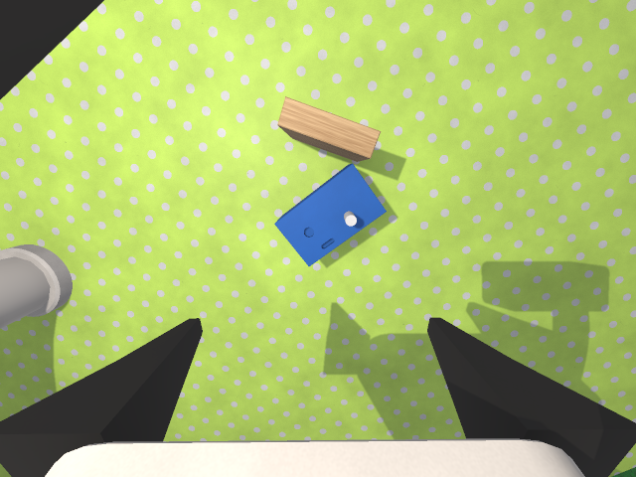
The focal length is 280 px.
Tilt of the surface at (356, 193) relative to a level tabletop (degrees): 0
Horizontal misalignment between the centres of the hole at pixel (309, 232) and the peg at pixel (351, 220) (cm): 4.2
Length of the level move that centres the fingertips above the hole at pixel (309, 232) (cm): 1.7
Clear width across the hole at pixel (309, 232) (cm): 1.0
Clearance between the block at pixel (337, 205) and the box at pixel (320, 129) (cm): 0.6
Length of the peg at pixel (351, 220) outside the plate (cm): 2.2
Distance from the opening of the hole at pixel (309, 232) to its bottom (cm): 0.4
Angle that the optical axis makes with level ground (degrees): 76
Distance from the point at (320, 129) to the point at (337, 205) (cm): 7.8
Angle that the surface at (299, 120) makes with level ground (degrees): 0
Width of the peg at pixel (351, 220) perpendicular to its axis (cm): 1.0
